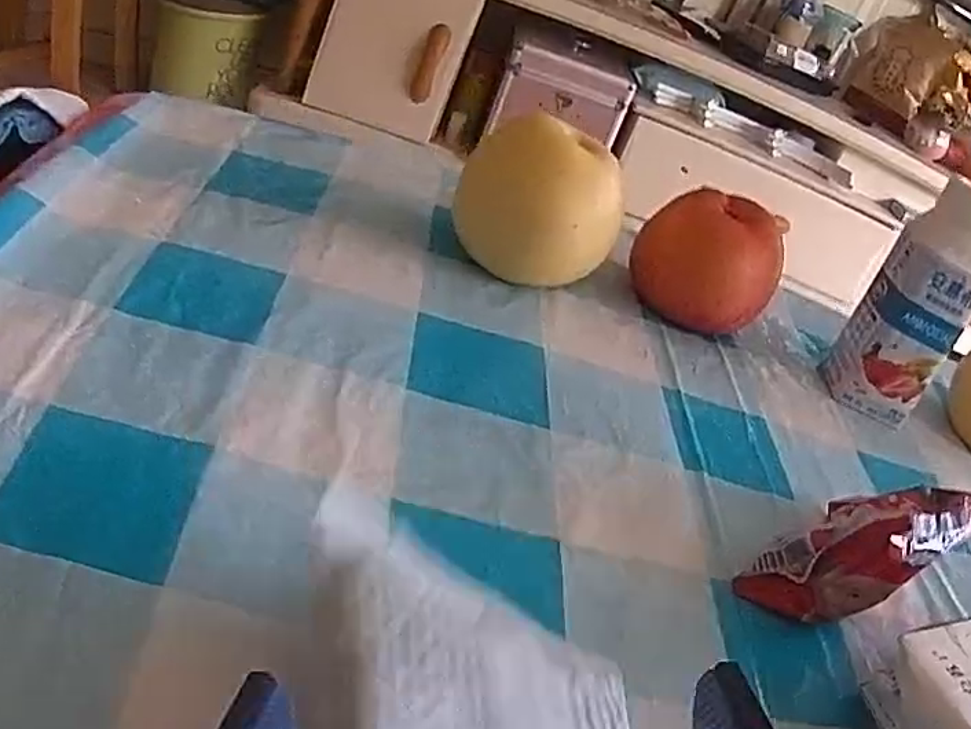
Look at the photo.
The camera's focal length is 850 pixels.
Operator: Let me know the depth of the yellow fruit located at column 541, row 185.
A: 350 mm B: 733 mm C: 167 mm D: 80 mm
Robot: A
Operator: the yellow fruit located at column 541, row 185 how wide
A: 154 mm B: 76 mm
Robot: B
